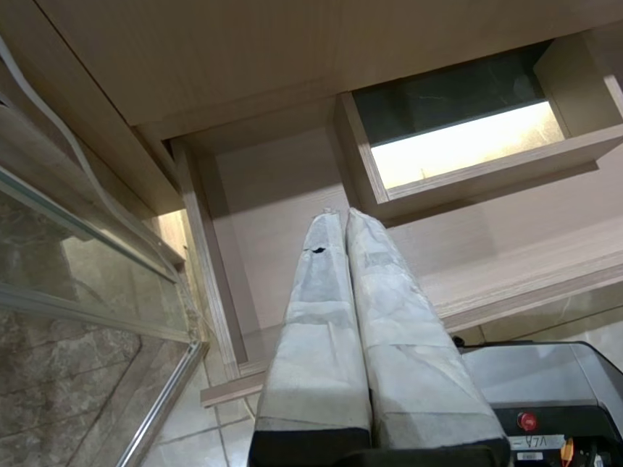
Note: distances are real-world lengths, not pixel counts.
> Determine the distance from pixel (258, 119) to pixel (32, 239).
38 cm
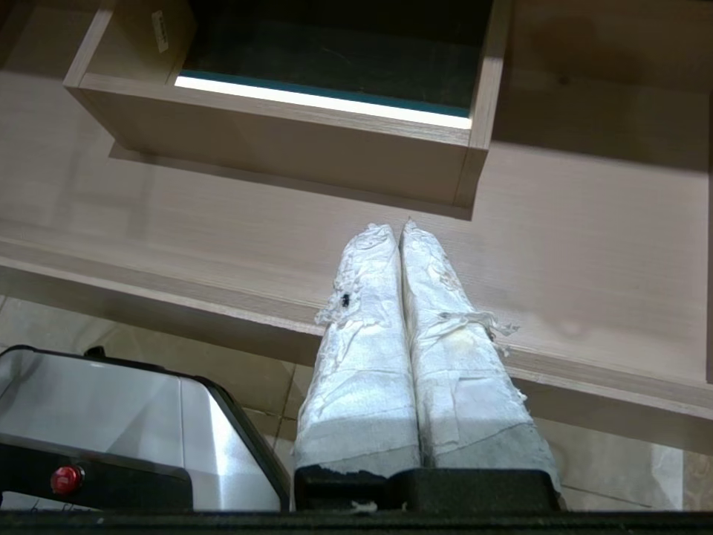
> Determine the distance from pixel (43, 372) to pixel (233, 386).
28 cm
